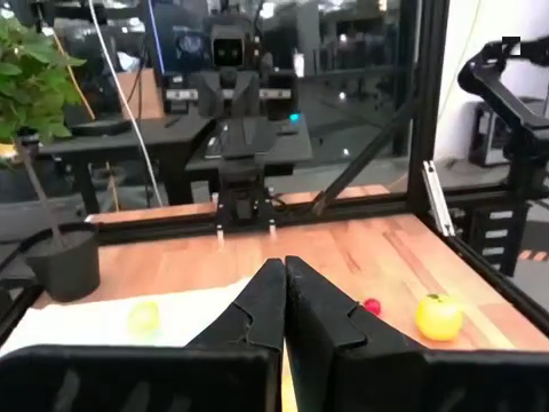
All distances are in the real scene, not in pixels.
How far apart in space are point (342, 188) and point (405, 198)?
0.160m

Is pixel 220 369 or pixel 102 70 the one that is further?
pixel 102 70

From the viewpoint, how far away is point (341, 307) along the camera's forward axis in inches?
2.88

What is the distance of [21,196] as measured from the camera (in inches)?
122.80

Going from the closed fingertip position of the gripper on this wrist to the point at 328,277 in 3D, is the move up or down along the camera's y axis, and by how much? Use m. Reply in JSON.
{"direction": "down", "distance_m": 0.094}

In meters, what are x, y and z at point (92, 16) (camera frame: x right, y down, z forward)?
(-0.514, -0.533, 1.007)

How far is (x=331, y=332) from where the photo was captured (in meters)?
0.064

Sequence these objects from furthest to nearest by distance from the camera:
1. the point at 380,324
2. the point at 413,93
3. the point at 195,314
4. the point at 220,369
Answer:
1. the point at 413,93
2. the point at 195,314
3. the point at 380,324
4. the point at 220,369

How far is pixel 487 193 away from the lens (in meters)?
0.797

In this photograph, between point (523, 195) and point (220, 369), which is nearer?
point (220, 369)

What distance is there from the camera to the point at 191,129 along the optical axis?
3.504 ft

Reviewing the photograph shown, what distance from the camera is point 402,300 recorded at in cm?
53.5

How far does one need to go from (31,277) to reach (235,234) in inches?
14.47

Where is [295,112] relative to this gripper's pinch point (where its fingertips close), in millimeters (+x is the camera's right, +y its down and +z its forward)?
(27, -156, 437)

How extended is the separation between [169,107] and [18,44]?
0.195 metres

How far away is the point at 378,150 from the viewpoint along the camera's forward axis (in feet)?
2.390

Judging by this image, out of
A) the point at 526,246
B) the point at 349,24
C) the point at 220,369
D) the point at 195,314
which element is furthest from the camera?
the point at 349,24

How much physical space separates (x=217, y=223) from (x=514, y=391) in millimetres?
723

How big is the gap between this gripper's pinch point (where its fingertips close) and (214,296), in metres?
0.472

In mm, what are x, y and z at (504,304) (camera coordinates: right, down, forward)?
(309, 134, 516)

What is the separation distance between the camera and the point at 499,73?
86.0 cm

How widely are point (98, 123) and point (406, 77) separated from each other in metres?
3.045

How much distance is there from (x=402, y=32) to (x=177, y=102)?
3.306m

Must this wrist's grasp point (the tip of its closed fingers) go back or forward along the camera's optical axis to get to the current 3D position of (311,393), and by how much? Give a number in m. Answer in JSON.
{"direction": "back", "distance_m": 0.037}

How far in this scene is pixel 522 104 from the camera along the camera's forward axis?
0.785 metres

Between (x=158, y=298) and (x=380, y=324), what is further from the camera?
(x=158, y=298)

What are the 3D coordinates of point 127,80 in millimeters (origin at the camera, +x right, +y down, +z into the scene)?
(-464, -395, 1138)
